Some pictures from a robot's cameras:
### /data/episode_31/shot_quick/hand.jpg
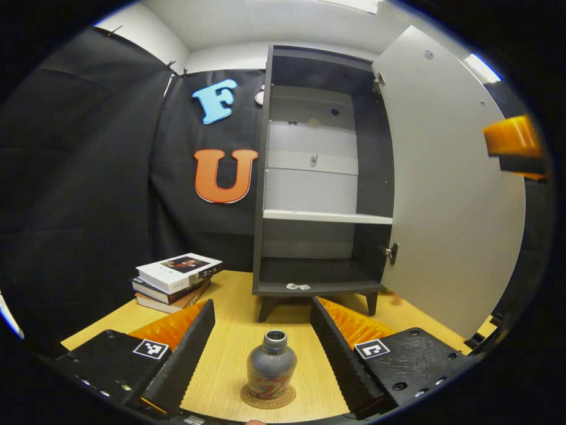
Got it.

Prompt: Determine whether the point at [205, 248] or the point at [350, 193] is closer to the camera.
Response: The point at [350, 193] sits closer.

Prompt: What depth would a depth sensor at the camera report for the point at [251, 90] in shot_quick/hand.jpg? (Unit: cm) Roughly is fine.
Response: Looks like 86 cm.

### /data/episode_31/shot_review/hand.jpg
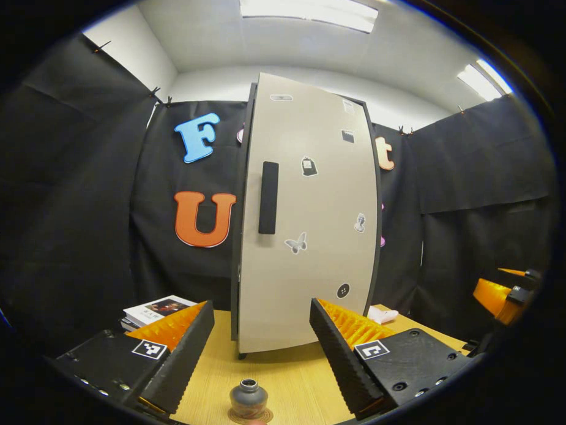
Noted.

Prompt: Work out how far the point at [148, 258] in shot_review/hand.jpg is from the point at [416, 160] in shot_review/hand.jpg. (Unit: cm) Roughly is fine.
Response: About 160 cm.

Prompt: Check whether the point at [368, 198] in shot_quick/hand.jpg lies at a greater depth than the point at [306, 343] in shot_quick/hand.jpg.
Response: Yep

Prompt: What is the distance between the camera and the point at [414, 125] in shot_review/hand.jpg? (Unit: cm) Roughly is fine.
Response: Somewhere near 113 cm.

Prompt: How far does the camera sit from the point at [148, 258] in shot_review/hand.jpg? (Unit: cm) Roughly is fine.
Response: I'd estimate 74 cm.

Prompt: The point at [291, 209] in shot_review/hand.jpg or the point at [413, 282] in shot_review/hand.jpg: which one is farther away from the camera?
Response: That's the point at [413, 282] in shot_review/hand.jpg.

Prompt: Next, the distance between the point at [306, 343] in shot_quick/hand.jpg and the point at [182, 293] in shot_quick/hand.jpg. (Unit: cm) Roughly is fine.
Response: Roughly 36 cm.

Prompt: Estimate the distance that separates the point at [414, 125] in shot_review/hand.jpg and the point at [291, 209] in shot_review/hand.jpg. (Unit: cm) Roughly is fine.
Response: It's about 150 cm.

